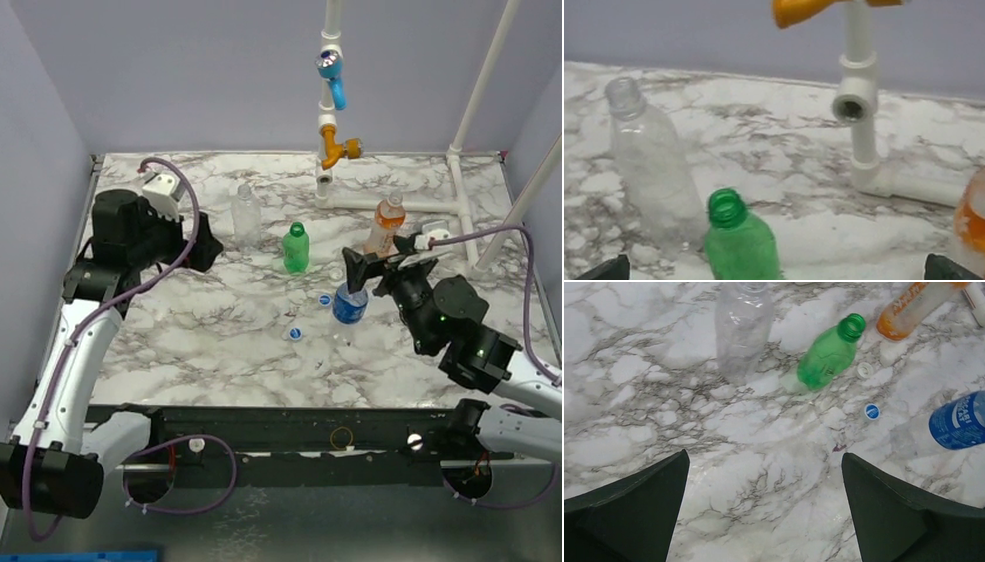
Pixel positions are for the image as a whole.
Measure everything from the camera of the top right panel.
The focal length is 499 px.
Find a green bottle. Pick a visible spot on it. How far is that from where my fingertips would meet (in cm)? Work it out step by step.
Where the fingertips would meet: pixel (775, 270), depth ≈ 14.9 cm
Green bottle: pixel (745, 261), depth ≈ 40.4 cm
Ahead = object depth − fingertip depth = 40.4 − 14.9 = 25.5 cm
Right of the fingertips ≈ -3.4 cm
Down from the fingertips ≈ 2.6 cm
Straight-line distance = √(ahead² + right² + down²) = √(25.5² + (-3.4)² + 2.6²) = 25.9 cm
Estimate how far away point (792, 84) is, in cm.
74.5
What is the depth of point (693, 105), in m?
0.738
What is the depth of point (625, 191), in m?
0.629
